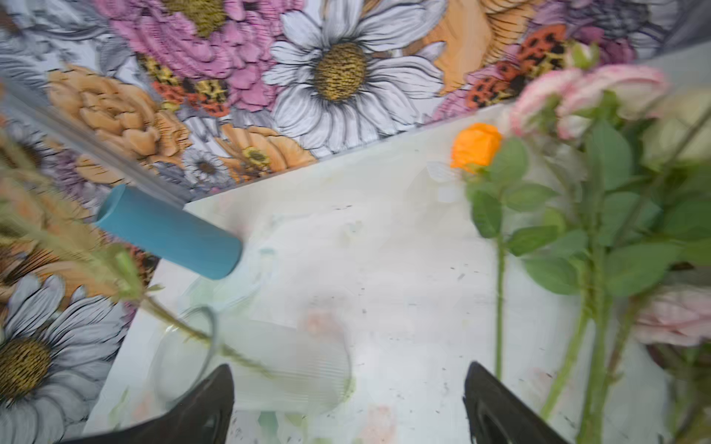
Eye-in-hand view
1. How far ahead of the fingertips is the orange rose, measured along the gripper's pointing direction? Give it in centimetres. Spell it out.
Twenty-eight centimetres
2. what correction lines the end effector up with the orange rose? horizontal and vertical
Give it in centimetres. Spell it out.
Seventeen centimetres right; four centimetres up
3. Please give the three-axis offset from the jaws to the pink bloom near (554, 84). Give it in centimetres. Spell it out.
Twenty-three centimetres right; ten centimetres up; twenty-six centimetres forward
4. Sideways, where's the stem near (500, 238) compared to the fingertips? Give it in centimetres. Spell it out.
Eighteen centimetres right
